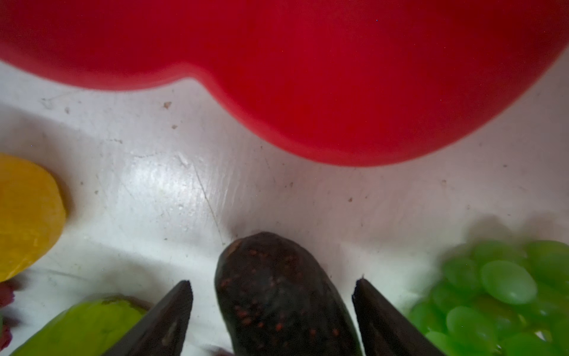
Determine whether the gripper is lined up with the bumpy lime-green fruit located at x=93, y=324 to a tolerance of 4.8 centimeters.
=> no
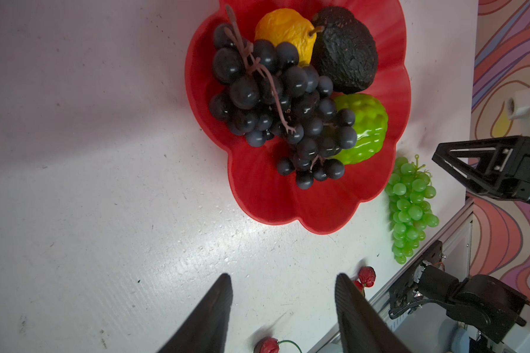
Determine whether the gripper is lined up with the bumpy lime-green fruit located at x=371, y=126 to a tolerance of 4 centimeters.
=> no
